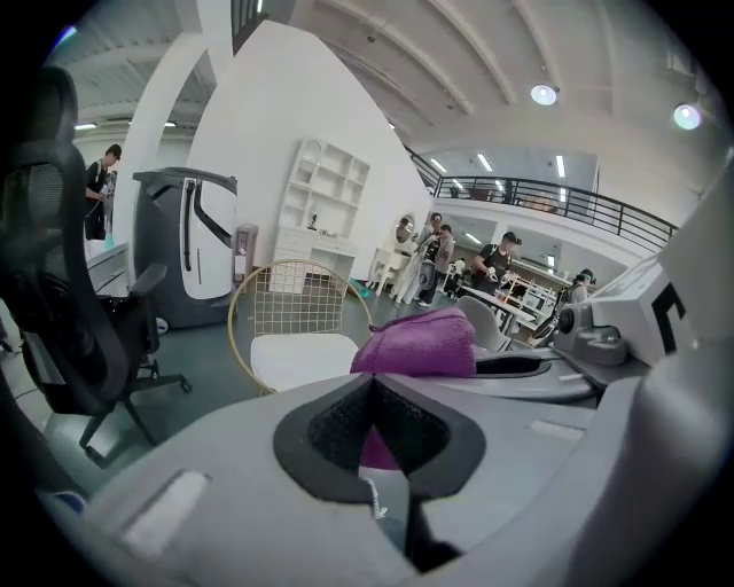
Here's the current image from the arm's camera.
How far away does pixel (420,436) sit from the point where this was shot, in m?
The camera is 0.065 m from pixel (420,436).
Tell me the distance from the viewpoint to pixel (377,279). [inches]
Estimated at 120.9 in.
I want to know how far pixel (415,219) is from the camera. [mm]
Around 3237 mm.
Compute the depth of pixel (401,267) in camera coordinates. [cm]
Somewhere near 297.4 cm.
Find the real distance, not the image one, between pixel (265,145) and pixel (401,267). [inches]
Estimated: 105.5 in.
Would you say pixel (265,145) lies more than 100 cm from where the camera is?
yes
